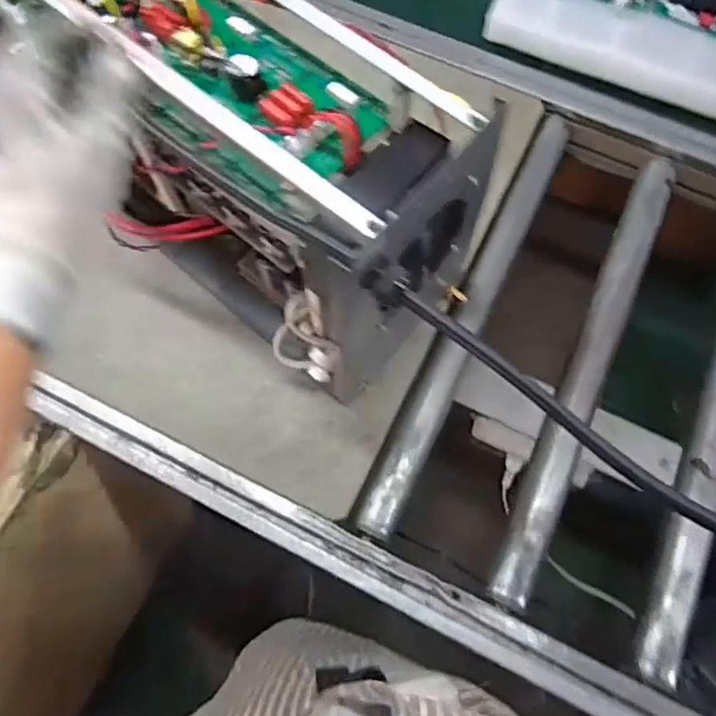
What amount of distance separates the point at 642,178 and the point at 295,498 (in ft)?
1.961

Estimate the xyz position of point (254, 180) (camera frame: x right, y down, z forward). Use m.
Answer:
(-0.077, -0.133, 0.442)

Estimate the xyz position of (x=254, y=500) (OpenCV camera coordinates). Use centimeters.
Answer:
(-10.4, 14.2, 62.5)

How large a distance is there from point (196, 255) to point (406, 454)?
0.353 m

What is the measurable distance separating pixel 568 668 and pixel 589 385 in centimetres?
28.1

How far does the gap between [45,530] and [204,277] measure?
0.327 meters

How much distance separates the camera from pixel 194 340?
66.6cm

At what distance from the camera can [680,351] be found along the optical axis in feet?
3.607

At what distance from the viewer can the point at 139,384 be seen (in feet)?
2.140

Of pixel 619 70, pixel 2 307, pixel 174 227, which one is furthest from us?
pixel 619 70

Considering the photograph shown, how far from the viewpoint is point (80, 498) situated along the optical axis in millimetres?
730

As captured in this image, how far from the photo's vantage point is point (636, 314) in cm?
115.3

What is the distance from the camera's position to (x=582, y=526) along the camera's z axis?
105.7 cm

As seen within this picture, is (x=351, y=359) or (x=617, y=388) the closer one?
(x=351, y=359)

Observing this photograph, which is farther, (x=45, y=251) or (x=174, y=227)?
(x=174, y=227)

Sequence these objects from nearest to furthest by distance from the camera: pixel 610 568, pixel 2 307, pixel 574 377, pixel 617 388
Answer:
pixel 2 307 → pixel 574 377 → pixel 610 568 → pixel 617 388

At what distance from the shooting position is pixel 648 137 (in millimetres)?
786

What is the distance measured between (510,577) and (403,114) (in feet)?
1.468

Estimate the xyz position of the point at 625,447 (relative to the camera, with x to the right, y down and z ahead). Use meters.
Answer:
(0.394, 0.131, 0.884)

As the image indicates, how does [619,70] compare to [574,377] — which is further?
[619,70]

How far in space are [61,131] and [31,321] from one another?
9.3 centimetres

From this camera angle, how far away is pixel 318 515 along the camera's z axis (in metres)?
0.615

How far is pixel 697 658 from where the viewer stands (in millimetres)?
873
